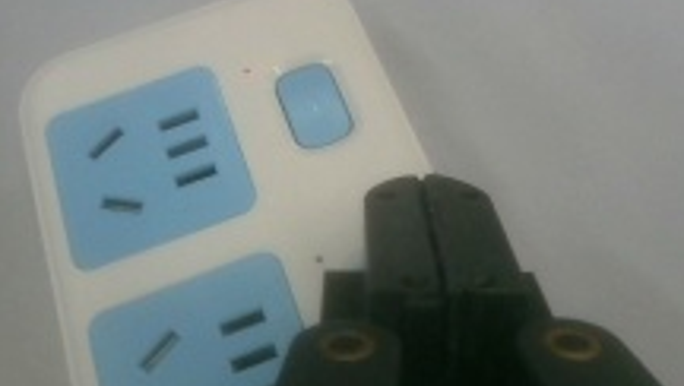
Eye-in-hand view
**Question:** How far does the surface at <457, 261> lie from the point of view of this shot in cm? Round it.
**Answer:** Approximately 8 cm

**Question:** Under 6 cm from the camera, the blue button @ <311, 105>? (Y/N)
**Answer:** N

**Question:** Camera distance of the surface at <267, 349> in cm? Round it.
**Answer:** Approximately 11 cm

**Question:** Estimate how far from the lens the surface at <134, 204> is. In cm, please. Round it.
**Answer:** Approximately 13 cm

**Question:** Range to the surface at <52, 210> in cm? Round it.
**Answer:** Approximately 13 cm

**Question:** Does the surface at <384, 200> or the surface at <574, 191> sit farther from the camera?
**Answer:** The surface at <574, 191>

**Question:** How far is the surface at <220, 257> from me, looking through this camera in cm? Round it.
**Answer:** Approximately 12 cm

